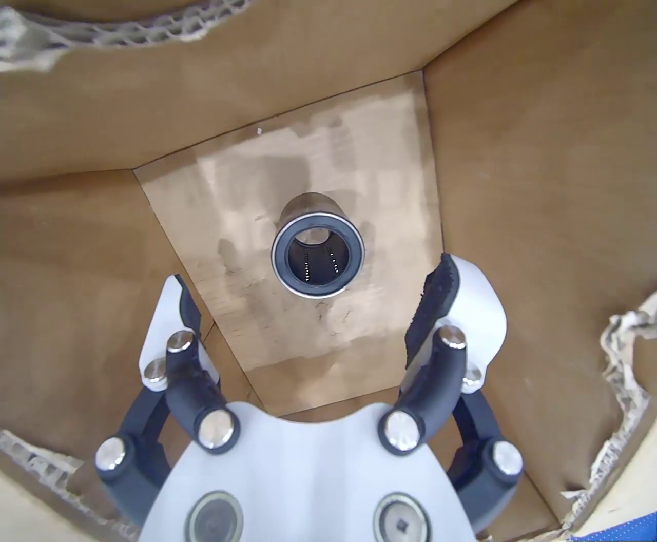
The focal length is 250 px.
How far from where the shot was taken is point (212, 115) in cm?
11.7

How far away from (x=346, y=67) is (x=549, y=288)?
0.143 m

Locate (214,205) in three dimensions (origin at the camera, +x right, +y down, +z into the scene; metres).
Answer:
(-0.081, -0.043, 0.185)

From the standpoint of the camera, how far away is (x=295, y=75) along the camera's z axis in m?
0.101

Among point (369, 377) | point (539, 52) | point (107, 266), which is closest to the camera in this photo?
point (539, 52)

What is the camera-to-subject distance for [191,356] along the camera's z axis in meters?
0.080

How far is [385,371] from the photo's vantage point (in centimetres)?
26.1

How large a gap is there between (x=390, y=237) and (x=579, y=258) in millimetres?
124

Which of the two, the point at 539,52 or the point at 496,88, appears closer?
the point at 539,52

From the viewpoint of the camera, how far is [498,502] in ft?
0.176

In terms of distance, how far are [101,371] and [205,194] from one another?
126mm

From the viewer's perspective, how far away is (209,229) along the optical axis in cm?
19.2

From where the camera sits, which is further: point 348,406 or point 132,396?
point 348,406

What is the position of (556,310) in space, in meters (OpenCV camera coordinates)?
(0.114, 0.023, 0.110)

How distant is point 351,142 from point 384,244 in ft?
0.273

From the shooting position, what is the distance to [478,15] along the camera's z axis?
85 millimetres

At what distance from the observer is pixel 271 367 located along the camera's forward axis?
0.815ft
